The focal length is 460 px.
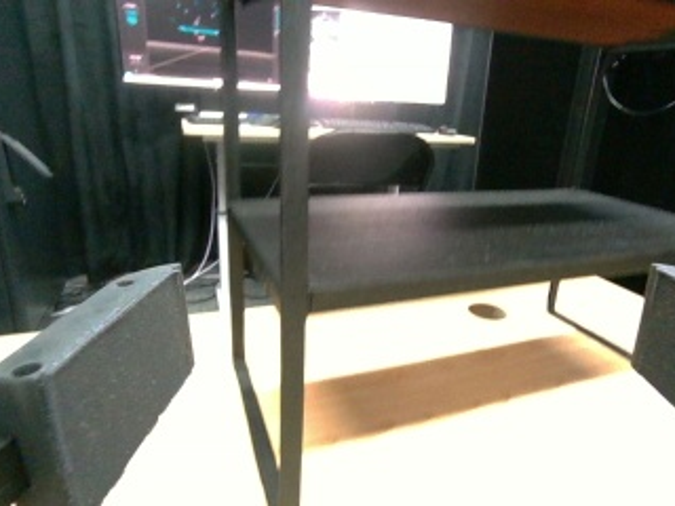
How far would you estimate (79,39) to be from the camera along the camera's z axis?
1.809 m

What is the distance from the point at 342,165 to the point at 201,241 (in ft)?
3.948

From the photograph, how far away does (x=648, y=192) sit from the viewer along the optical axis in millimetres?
1264

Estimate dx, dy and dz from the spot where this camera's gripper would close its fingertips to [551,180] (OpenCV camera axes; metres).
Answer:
(0.691, -0.248, 1.358)

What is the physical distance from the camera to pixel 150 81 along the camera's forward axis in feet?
5.600

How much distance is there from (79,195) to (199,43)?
2.607ft

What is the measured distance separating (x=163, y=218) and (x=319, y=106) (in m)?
0.858

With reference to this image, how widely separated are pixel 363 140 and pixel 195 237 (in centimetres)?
124.1

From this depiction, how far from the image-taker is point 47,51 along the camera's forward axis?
177.0 centimetres

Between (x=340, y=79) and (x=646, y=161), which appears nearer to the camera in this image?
(x=646, y=161)

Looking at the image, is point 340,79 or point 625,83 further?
point 340,79

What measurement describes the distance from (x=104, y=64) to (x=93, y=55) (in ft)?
0.144

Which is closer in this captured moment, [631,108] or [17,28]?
[631,108]

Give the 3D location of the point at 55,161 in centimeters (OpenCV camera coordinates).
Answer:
(-111.4, -36.4, 187.6)

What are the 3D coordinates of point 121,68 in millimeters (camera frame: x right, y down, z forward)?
(-772, -661, 1680)

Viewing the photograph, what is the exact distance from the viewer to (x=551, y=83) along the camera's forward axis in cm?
139.8

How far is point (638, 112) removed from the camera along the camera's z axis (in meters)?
1.250

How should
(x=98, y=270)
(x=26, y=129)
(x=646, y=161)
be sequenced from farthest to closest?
(x=98, y=270)
(x=26, y=129)
(x=646, y=161)

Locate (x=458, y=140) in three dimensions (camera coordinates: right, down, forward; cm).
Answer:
(46.6, -43.3, 173.3)

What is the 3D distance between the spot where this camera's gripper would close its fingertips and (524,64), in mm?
1588

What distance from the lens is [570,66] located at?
4.410ft

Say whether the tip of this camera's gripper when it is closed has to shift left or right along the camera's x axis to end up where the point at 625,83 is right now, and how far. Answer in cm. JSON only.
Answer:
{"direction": "right", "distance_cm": 82.9}

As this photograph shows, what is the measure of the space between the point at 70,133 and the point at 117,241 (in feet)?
1.543

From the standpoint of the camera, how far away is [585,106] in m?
1.322

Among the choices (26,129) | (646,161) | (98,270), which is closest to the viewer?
(646,161)

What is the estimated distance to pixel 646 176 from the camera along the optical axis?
1.262 meters
